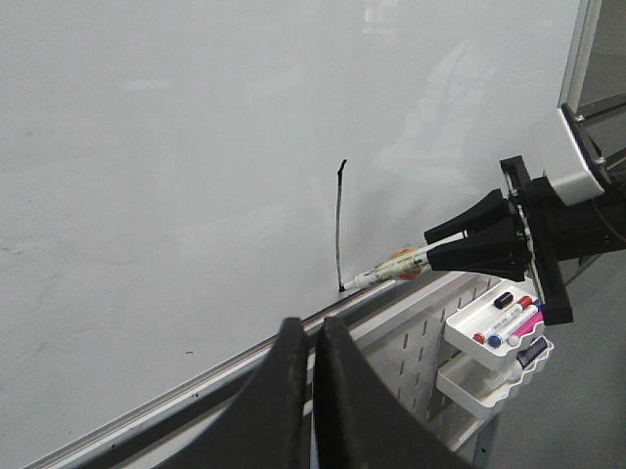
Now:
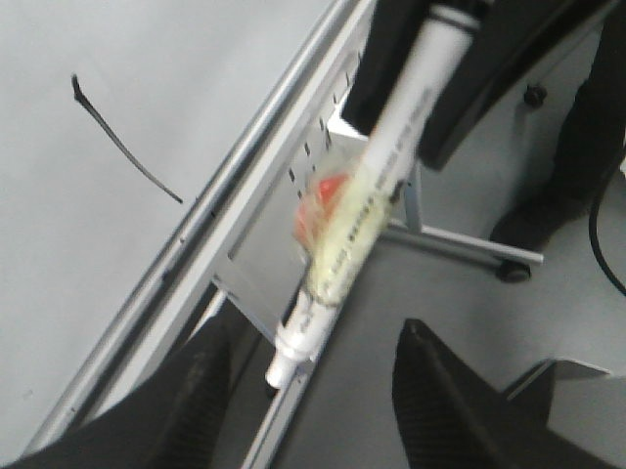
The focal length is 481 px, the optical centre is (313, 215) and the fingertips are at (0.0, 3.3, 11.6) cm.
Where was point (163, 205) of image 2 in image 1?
[332, 281]
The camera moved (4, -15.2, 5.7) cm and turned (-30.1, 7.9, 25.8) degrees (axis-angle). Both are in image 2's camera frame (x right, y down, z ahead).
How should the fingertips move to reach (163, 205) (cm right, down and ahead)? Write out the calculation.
In image 1: (332, 281)
Lens distortion: small
With the camera's turn undone = (332, 281) rotated by (30.1, -7.9, -25.8) degrees = (234, 26)
Shift in y = 26 − 205 = -179 px
Pixels from centre = 26 − 215 = -189 px
Depth = (focal length × move down − pixels from centre × move ahead) ÷ shift = (481 × (-15.2) − (-189) × 5.7) ÷ (-179) = (-7311.2 − (-1077.3)) ÷ (-179) = -6233.9 ÷ (-179) = 34.8 cm
Right of the camera = (x − centre x) × depth ÷ focal length = (163 − 313) × 34.8 ÷ 481 = -10.9 cm
Down from the camera = (y − centre y) × depth ÷ focal length = (205 − 215) × 34.8 ÷ 481 = -0.7 cm
Offset = (right, down, depth) − fingertips = (-10.9, -0.7, 34.8) − (0.0, 3.3, 11.6) = (-10.9, -4.0, 23.2) cm
Between the fingers? no
